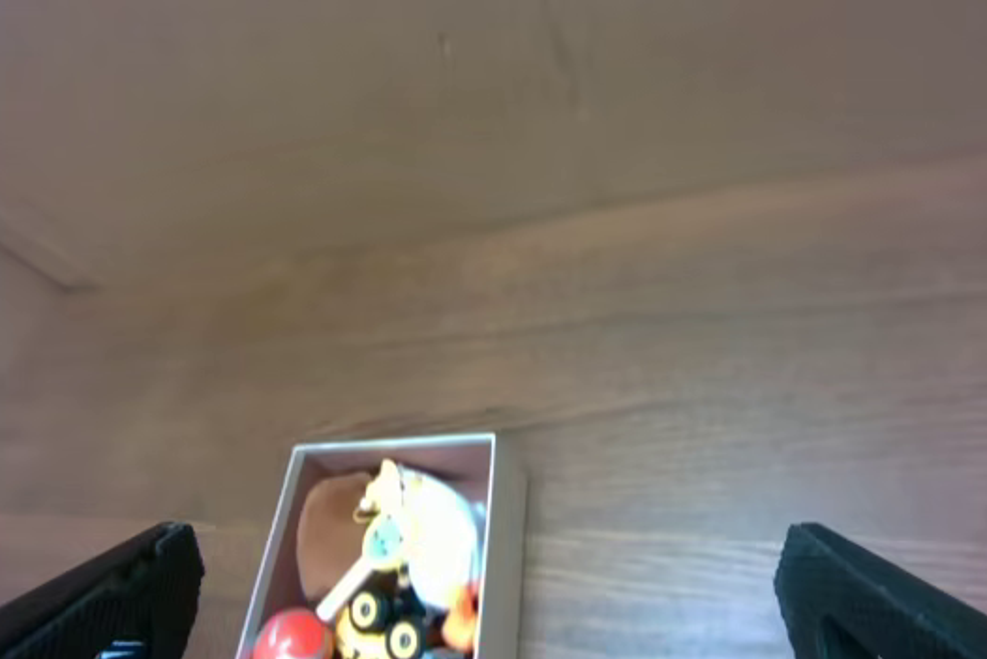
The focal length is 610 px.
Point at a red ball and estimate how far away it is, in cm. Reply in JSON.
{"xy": [304, 631], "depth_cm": 44.8}
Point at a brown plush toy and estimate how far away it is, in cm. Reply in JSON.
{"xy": [325, 551], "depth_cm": 48.8}
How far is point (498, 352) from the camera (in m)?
0.640
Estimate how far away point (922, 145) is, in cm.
58.4
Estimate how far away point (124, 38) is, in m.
0.596
